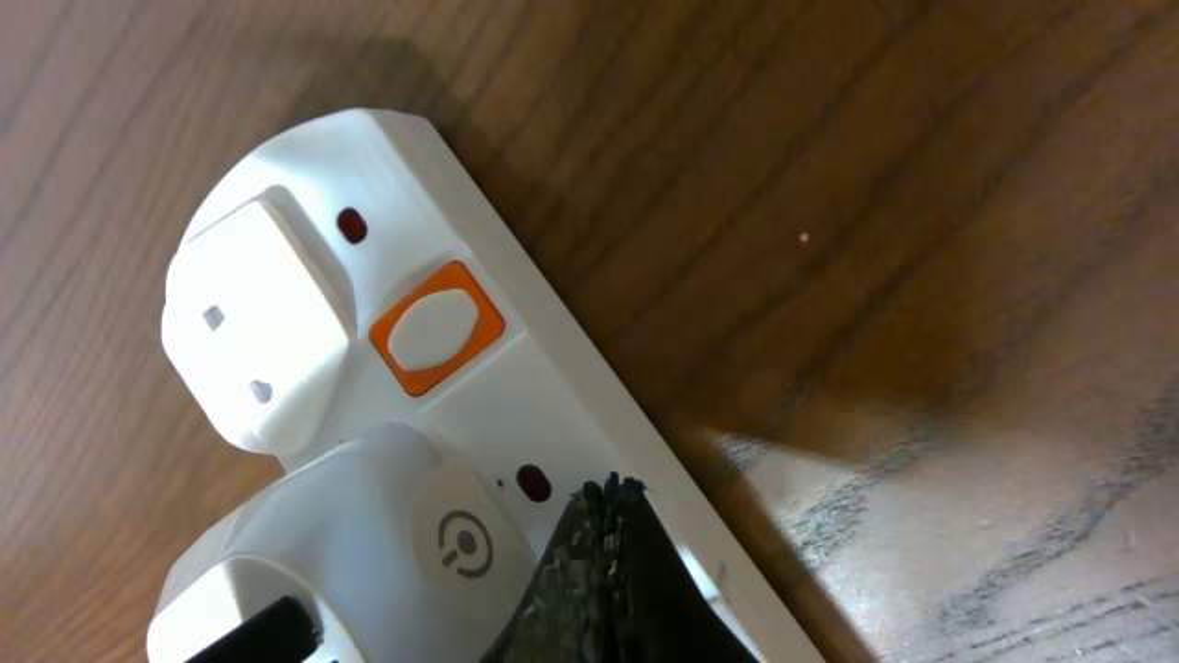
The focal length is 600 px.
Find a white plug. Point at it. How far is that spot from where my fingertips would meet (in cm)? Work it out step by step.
Where the fingertips would meet: pixel (582, 548), depth ≈ 9.5 cm
White plug: pixel (260, 334), depth ≈ 11.6 cm
Ahead = object depth − fingertip depth = 11.6 − 9.5 = 2.1 cm
Right of the fingertips ≈ -6.3 cm
Down from the fingertips ≈ -3.4 cm
Total distance = √(ahead² + right² + down²) = √(2.1² + (-6.3)² + (-3.4)²) = 7.5 cm
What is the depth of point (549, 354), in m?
0.104
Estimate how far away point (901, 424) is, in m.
0.099
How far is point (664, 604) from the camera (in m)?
0.063
